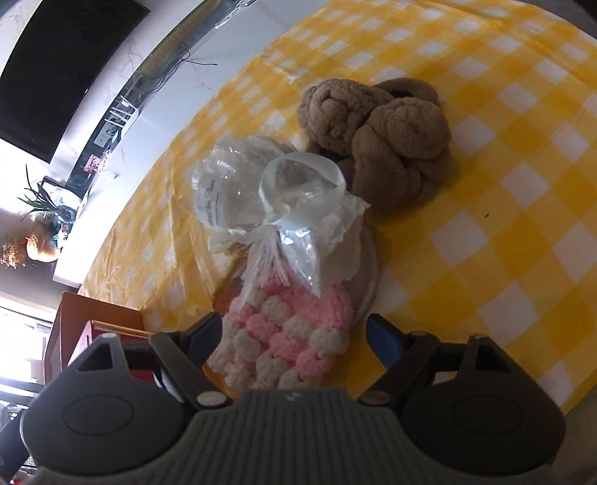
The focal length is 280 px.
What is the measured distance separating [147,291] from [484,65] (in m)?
0.449

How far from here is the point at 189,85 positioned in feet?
4.097

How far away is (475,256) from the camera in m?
0.137

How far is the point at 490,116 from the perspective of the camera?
15.0 centimetres

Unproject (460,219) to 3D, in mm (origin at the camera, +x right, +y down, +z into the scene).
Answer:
(101, -20, 148)

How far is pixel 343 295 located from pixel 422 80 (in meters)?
0.180

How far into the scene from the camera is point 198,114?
421mm

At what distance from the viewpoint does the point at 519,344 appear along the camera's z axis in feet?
0.352

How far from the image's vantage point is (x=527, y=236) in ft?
0.393

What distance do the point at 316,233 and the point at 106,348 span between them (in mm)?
101

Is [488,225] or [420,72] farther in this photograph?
[420,72]

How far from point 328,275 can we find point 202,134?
0.339 m

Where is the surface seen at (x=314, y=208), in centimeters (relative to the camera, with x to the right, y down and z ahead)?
(0.9, -2.0, 13.2)

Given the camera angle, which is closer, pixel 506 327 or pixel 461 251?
pixel 506 327

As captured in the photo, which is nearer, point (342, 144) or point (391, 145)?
point (391, 145)

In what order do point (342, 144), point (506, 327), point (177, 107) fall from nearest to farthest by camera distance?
point (506, 327)
point (342, 144)
point (177, 107)

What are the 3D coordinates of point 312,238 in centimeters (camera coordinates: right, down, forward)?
(0.8, -0.6, 13.2)

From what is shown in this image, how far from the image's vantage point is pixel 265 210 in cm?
14.5

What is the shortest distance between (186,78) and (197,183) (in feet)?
4.858

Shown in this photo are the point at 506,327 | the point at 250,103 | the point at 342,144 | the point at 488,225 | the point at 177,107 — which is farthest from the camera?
the point at 177,107

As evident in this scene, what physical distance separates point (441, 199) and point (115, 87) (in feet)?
6.124

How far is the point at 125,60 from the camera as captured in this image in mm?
1124

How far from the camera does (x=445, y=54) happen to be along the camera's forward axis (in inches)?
7.27
